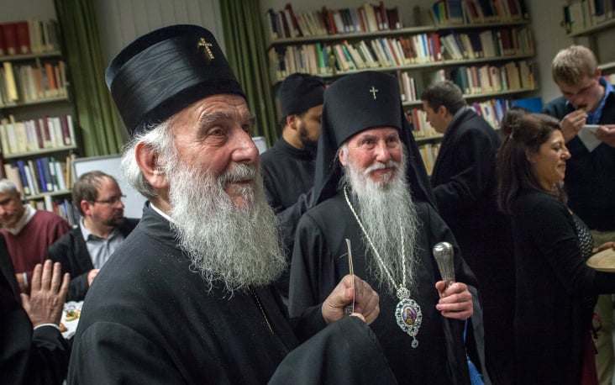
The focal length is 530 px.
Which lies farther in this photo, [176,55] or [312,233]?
[312,233]

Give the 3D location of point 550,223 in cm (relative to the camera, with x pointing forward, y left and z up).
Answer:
(261, -119, -15)

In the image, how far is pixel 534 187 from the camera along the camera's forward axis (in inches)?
108

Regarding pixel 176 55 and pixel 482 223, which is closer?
pixel 176 55

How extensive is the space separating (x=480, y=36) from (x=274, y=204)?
16.2 ft

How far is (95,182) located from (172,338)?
2763 mm

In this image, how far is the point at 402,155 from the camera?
2240 mm

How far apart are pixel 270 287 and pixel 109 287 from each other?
1.54 feet

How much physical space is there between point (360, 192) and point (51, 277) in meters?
1.22

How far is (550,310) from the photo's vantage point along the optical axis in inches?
107

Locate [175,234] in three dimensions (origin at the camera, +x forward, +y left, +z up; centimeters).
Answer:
(121, 30, -10)

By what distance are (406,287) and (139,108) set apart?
1.19 meters

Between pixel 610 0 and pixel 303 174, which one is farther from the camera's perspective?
pixel 610 0

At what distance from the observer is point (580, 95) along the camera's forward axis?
3393 mm

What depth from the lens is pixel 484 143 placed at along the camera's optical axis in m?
3.49

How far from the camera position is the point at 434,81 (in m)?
6.69

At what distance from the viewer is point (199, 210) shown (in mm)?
1224

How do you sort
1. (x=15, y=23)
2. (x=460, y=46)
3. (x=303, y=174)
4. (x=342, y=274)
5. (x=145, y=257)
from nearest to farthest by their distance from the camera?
(x=145, y=257)
(x=342, y=274)
(x=303, y=174)
(x=15, y=23)
(x=460, y=46)

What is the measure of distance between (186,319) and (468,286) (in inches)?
53.0

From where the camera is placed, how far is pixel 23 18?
5.82m

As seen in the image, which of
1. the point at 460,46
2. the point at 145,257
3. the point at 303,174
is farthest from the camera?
the point at 460,46

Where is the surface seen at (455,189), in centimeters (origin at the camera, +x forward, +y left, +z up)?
(342, -95, 2)

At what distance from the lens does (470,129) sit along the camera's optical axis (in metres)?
3.50
